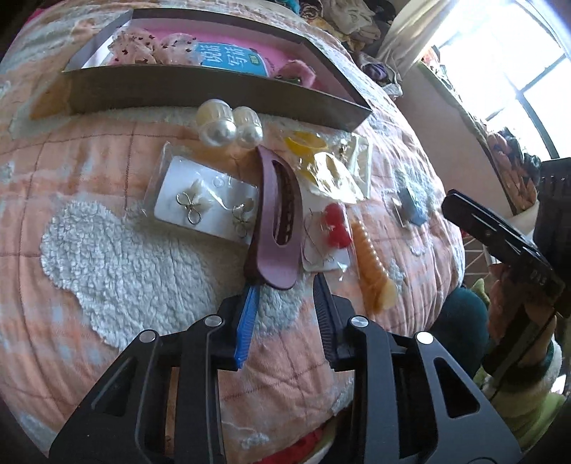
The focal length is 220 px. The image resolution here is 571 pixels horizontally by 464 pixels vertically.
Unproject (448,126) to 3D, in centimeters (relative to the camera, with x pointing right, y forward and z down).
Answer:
(117.1, 113.1, -72.9)

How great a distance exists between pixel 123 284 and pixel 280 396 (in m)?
0.107

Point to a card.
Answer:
(333, 226)

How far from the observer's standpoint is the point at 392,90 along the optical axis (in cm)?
114.1

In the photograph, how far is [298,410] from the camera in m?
0.105

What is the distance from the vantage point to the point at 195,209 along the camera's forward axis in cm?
11.0

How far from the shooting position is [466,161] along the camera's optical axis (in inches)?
42.71

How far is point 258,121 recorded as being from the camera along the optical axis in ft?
0.446

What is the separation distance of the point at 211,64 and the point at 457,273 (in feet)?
1.450

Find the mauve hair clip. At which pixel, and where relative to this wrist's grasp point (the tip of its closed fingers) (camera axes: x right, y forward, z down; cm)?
[276,217], offset (-0.4, -0.7, -4.0)

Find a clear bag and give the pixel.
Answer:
(321, 167)

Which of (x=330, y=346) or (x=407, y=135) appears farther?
(x=407, y=135)

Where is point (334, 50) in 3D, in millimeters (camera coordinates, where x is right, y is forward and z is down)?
(148, 486, -528)

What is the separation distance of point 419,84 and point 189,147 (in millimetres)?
1871

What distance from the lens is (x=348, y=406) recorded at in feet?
0.465

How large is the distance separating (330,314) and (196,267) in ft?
0.238

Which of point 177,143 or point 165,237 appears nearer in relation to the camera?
point 165,237

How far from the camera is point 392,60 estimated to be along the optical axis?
3.952 feet

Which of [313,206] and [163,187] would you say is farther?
[313,206]

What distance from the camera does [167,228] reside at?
4.21 inches
